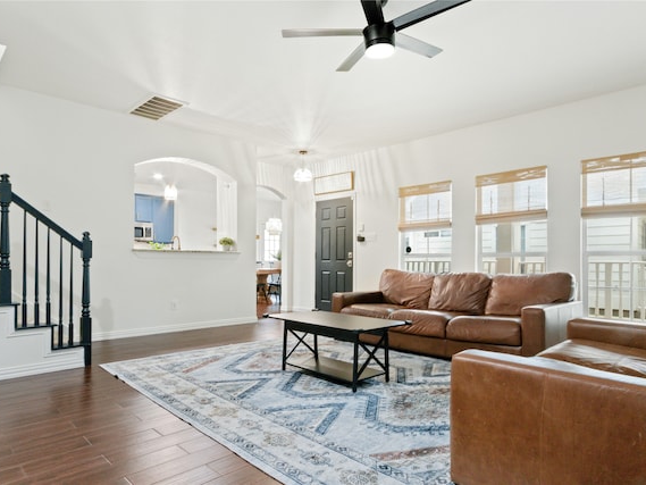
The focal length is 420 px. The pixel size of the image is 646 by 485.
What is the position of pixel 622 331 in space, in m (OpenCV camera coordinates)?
(2.03, 0.60, 2.81)

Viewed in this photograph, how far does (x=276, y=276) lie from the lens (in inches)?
452

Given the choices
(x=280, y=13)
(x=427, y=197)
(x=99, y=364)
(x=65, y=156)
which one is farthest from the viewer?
(x=427, y=197)

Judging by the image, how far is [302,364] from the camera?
359cm

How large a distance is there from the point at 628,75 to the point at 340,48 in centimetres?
277

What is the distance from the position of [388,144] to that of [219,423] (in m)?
4.91

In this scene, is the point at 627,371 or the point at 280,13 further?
the point at 280,13

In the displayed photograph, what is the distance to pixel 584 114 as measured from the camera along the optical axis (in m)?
4.54

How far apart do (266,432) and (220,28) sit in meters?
2.87

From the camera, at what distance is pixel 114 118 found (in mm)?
5216

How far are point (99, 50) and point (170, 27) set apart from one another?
2.77 ft

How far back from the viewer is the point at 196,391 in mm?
3088

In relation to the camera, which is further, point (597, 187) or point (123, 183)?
point (123, 183)

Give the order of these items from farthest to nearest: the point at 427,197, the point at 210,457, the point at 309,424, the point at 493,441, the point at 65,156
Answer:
the point at 427,197
the point at 65,156
the point at 309,424
the point at 210,457
the point at 493,441

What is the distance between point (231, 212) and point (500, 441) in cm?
559

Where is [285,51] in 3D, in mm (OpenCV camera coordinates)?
(-317, -1617, 3563)

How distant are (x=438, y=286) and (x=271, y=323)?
2.68 meters

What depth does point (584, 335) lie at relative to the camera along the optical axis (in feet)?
9.82

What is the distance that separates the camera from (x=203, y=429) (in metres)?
2.42

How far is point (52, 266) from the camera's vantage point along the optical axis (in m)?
4.68

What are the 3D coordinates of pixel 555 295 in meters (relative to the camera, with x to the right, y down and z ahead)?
(2.26, 0.52, 4.05)

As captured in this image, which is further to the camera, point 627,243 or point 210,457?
point 627,243

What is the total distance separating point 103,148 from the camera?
5155 mm
